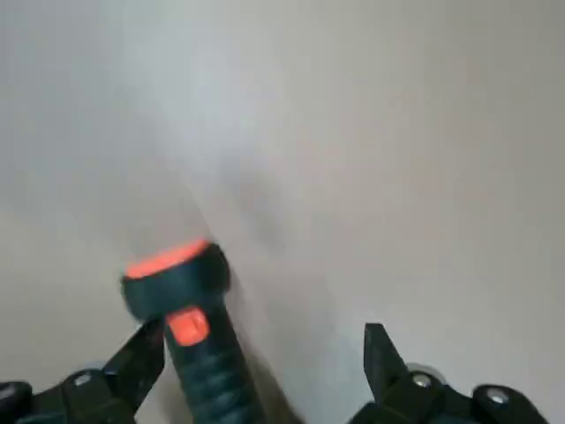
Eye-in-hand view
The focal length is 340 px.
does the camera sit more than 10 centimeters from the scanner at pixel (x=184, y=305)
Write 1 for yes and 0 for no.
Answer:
1
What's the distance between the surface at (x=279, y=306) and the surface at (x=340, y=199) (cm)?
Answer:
About 8.4 centimeters.
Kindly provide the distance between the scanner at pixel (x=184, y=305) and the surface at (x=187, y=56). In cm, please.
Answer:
About 16.0 centimeters.
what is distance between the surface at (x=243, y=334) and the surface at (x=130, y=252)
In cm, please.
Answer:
About 9.0 centimeters.
